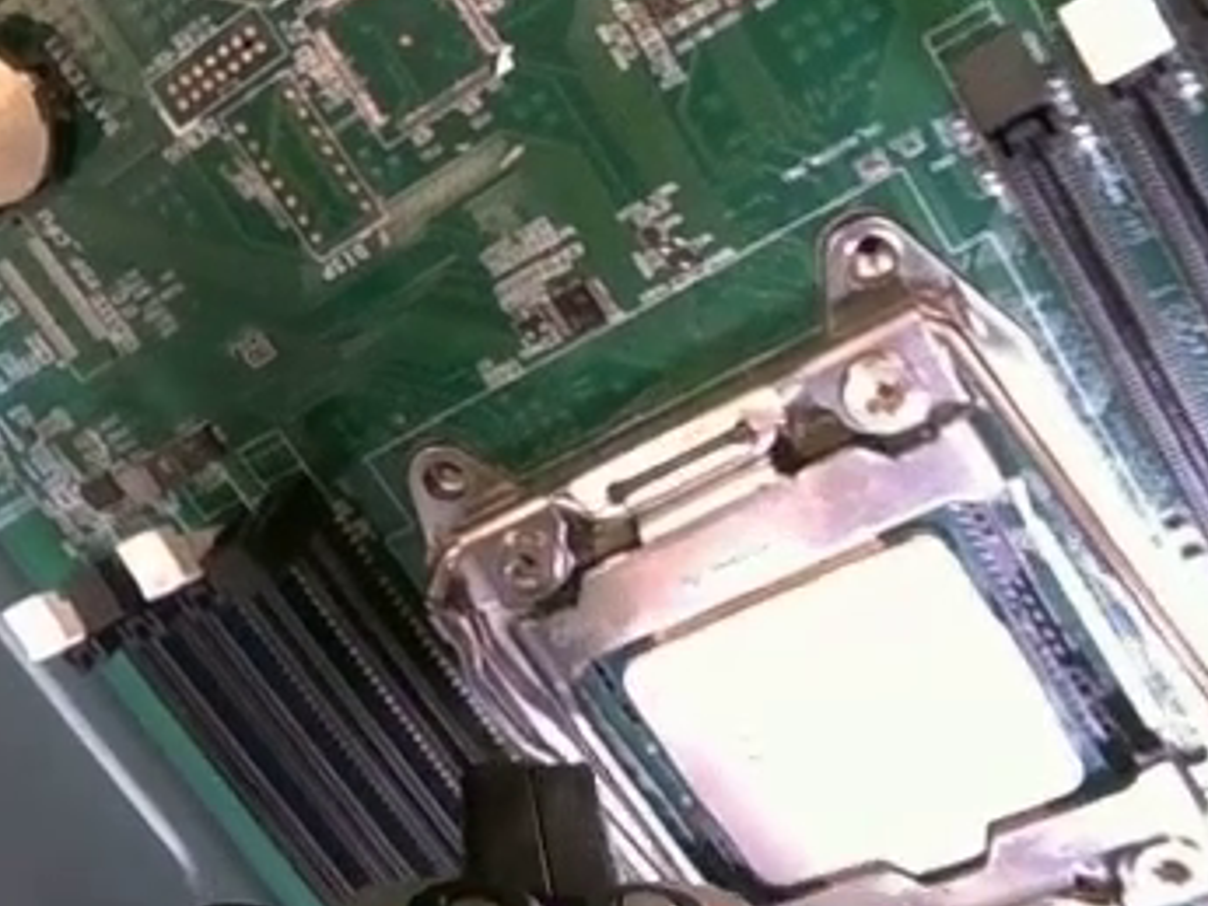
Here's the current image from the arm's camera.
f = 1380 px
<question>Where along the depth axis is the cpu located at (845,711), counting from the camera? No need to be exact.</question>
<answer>Looks like 16 cm.</answer>
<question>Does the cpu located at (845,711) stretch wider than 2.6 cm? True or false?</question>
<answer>true</answer>
